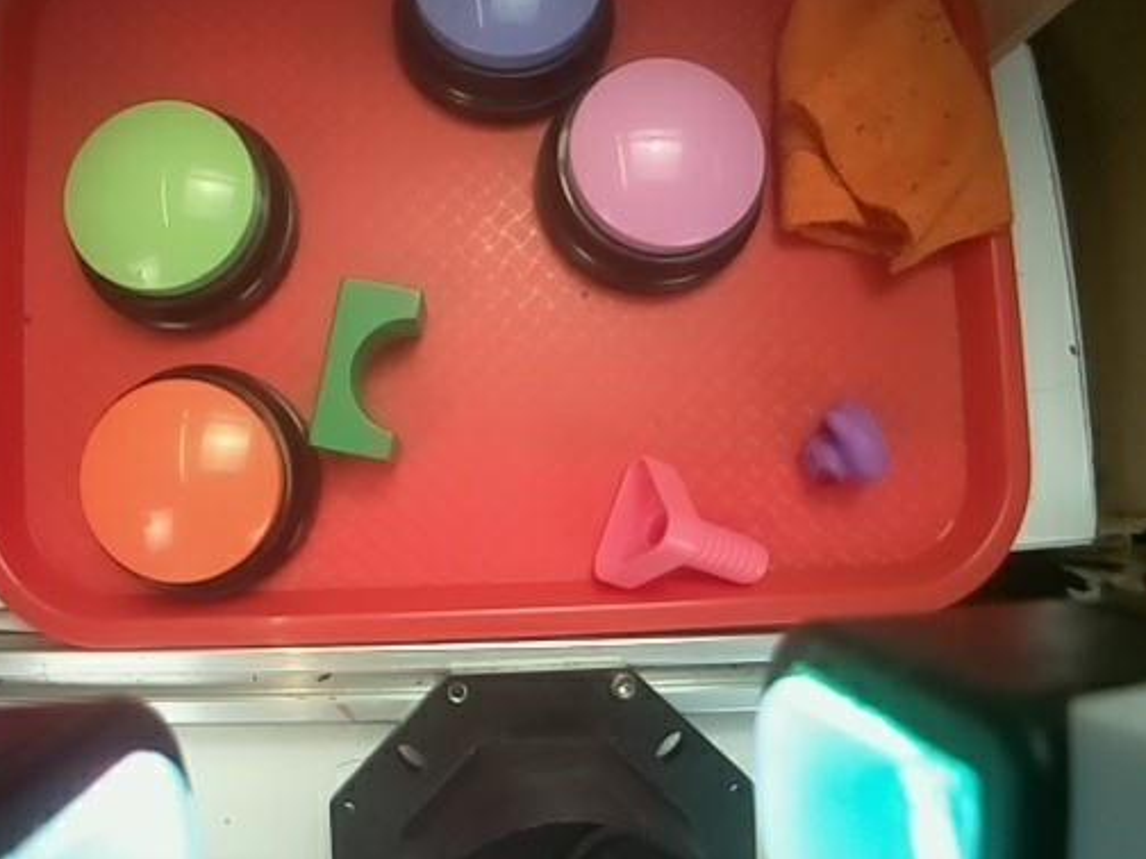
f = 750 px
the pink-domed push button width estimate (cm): 8.2
